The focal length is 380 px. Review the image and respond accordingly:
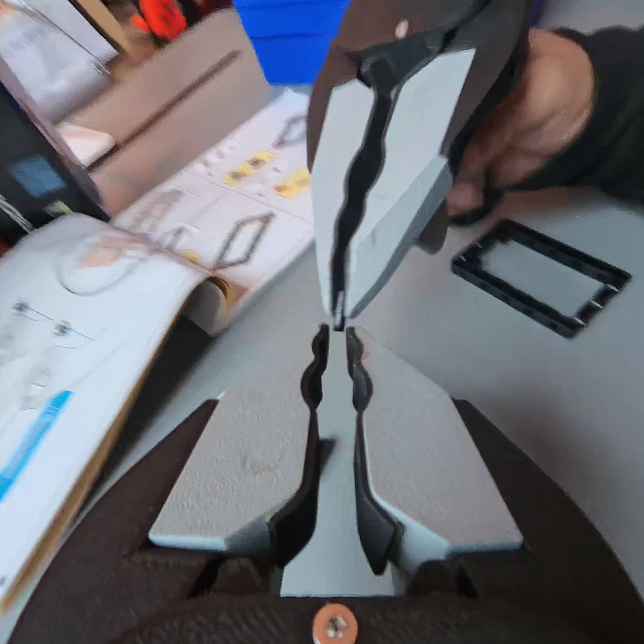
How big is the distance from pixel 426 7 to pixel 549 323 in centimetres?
16.0

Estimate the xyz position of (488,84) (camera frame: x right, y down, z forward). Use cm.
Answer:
(5.6, -7.8, 13.4)

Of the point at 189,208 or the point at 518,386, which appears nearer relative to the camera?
the point at 518,386

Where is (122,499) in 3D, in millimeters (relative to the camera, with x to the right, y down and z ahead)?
(-37, 34, 69)

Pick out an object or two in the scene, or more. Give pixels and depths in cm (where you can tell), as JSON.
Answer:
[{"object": "open instruction booklet", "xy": [33, 377], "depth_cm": 24.9}, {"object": "pin", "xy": [338, 325]}]

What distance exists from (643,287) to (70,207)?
43.1cm

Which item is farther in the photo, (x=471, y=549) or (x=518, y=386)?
(x=518, y=386)

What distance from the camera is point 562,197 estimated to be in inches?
10.98

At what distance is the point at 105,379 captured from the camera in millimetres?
227

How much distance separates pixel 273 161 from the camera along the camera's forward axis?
38.4 cm

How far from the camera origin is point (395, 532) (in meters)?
0.06

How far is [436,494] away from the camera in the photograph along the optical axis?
68 millimetres

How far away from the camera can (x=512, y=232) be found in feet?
0.85

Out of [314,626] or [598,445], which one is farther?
[598,445]

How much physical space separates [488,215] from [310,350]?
227mm

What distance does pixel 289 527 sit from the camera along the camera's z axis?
6.7 centimetres

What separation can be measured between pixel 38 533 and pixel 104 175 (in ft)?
1.27

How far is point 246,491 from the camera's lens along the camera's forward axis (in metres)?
0.07
